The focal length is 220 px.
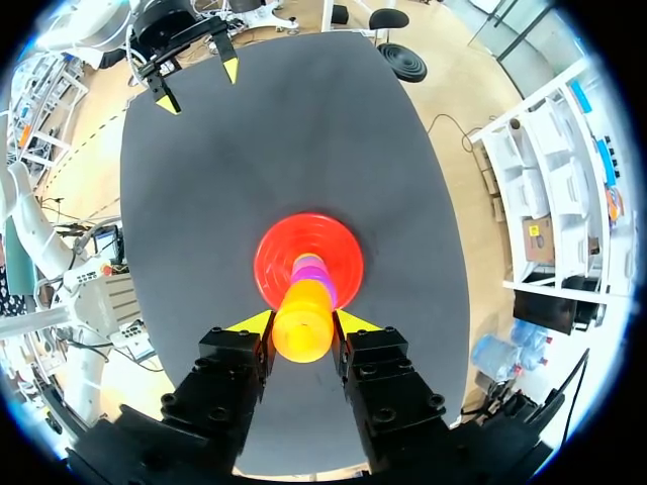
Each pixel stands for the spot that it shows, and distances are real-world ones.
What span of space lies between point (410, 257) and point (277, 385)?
0.338 metres

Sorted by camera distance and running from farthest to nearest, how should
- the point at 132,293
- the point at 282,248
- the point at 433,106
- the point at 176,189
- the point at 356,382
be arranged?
the point at 433,106
the point at 132,293
the point at 176,189
the point at 282,248
the point at 356,382

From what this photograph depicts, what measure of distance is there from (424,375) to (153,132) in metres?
0.793

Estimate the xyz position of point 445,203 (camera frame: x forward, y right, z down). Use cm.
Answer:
(34.3, 25.2, -6.2)

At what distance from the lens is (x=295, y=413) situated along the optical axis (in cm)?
32.1

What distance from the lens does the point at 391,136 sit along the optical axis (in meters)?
0.347

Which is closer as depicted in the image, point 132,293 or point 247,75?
point 247,75

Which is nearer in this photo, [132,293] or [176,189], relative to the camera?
[176,189]

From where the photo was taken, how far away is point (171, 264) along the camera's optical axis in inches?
13.23

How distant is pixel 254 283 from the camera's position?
336 mm

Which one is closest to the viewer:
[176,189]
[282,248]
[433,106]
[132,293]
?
[282,248]

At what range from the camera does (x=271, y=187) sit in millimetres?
343

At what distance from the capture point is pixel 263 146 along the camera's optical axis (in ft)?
1.134

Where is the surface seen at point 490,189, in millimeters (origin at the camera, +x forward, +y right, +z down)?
(1065, 1238, -324)

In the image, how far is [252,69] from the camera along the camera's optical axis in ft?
1.151

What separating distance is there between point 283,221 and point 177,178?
234 millimetres

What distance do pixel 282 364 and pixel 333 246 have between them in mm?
228

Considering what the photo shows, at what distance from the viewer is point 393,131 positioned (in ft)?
1.141

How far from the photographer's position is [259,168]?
344 mm

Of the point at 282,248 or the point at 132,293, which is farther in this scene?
the point at 132,293

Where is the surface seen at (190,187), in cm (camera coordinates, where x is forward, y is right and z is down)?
(34.2, -22.2, -9.0)

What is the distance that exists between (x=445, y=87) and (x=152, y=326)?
6.819ft

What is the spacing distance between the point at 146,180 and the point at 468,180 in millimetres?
1589
